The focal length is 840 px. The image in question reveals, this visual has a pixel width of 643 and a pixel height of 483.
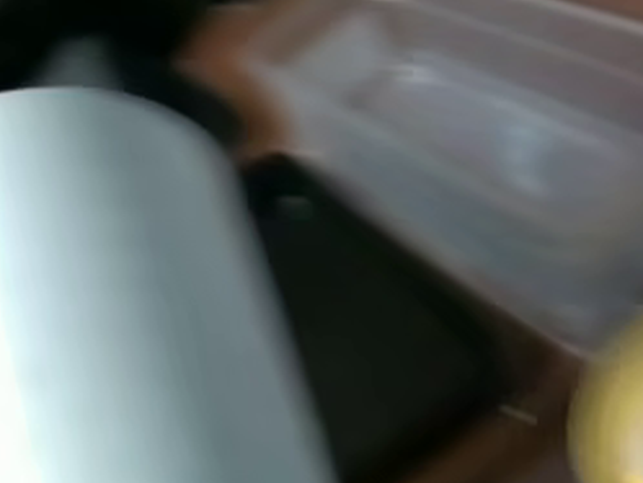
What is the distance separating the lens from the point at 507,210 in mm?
437

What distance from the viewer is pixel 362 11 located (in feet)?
2.151

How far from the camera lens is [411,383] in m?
0.492

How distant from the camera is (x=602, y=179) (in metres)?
0.543

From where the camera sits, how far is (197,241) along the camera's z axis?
0.117 m

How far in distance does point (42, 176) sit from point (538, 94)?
0.516 m

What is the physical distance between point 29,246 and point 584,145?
50.7 cm

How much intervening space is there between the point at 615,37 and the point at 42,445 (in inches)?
18.19

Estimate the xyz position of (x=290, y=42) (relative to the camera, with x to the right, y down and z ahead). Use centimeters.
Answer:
(-2.6, -14.7, 63.6)

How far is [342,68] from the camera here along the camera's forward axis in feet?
2.196

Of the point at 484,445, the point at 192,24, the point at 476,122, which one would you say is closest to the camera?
the point at 192,24

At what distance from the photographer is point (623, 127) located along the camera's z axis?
531 millimetres

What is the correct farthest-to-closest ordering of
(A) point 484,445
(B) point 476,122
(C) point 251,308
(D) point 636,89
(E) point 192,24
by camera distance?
1. (B) point 476,122
2. (D) point 636,89
3. (A) point 484,445
4. (E) point 192,24
5. (C) point 251,308

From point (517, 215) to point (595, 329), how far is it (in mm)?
85

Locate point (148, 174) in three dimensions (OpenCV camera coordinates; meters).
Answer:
(-0.025, -0.010, 0.117)

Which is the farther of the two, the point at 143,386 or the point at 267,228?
the point at 267,228

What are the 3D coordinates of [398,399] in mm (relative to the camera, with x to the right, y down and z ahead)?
(41, 89, 486)

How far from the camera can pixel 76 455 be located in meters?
0.094

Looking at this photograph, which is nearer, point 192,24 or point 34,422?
point 34,422

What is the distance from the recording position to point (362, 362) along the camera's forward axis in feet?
1.687

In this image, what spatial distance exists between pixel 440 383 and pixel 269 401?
0.384 meters

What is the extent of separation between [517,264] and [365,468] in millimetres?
139

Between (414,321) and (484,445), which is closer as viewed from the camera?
(484,445)
